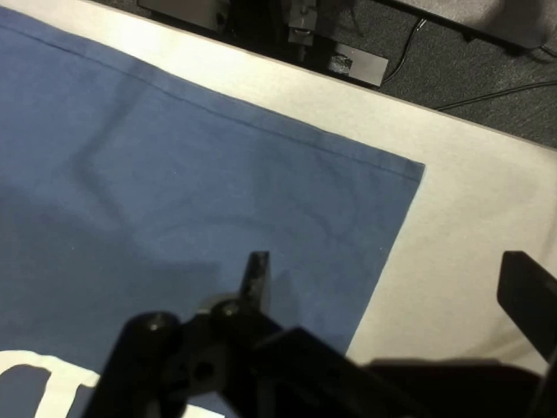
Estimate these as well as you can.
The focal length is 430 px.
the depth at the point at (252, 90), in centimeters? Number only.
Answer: 38.1
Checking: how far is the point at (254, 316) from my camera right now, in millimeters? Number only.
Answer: 112
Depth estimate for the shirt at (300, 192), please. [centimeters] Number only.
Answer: 38.7
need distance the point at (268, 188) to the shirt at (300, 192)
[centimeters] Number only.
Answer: 2.9
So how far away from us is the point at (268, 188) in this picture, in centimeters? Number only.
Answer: 38.8
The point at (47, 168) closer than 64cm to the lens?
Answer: yes
